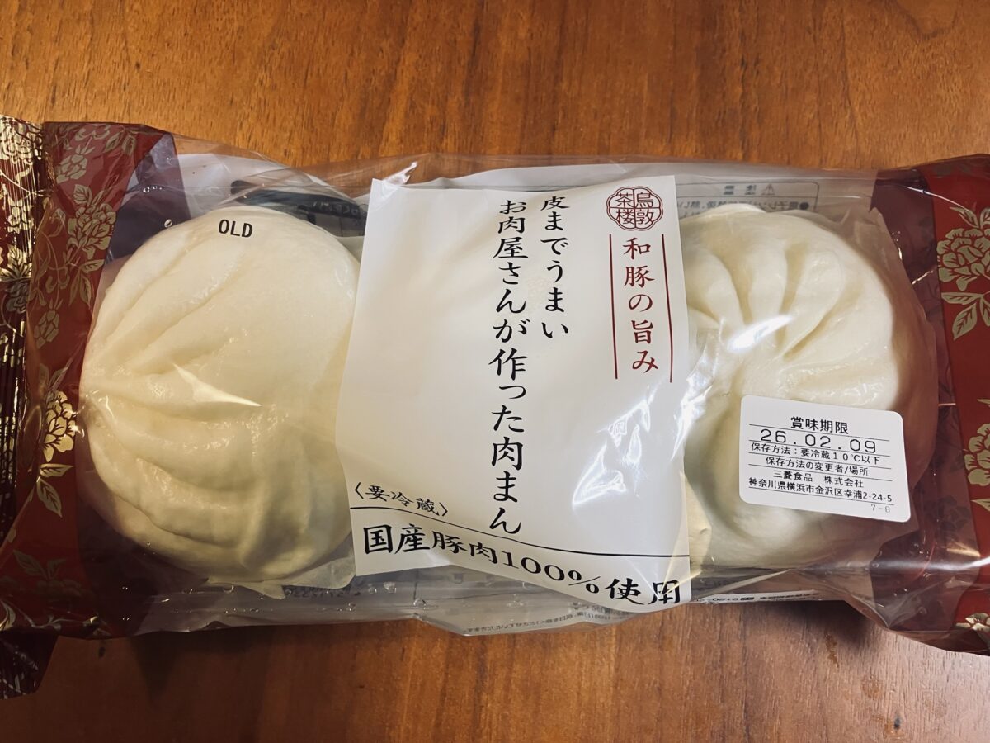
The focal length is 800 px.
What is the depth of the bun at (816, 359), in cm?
22.2
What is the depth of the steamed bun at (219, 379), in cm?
22.2
